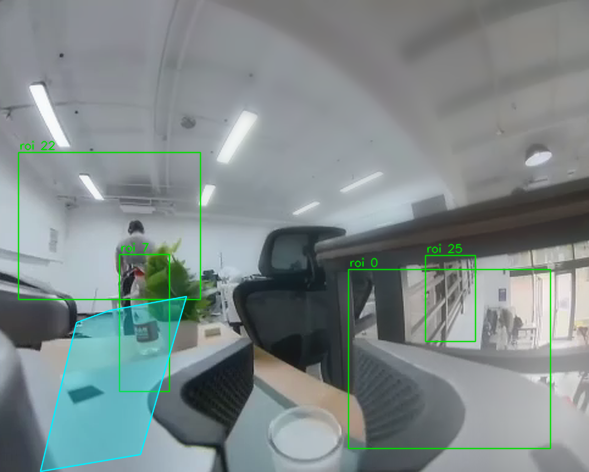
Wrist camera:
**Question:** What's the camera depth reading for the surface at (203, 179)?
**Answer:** 5.1 m

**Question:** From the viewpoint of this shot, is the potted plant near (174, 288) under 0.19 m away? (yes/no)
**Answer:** No

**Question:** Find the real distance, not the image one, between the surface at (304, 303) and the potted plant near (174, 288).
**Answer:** 0.4 m

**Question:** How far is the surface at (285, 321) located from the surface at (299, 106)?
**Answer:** 3.6 m

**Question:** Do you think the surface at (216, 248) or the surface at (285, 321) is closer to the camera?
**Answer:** The surface at (285, 321)

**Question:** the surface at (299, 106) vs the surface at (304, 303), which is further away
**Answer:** The surface at (299, 106)

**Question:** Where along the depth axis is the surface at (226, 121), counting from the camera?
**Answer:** 3.1 m

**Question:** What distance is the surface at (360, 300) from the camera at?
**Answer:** 0.7 m

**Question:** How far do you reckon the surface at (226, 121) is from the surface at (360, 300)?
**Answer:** 3.8 m

